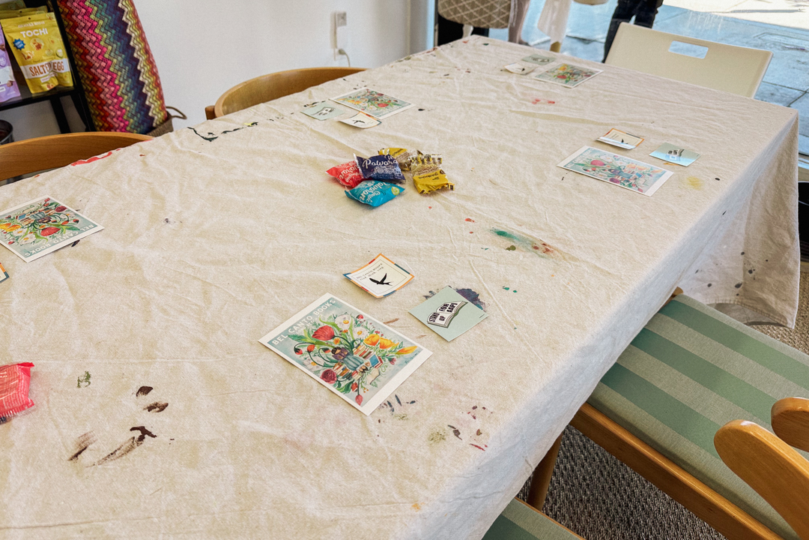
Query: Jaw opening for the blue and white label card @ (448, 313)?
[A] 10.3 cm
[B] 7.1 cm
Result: B
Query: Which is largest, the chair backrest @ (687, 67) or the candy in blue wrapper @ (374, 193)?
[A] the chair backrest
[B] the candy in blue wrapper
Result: A
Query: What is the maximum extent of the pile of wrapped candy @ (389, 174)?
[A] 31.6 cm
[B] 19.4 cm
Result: B
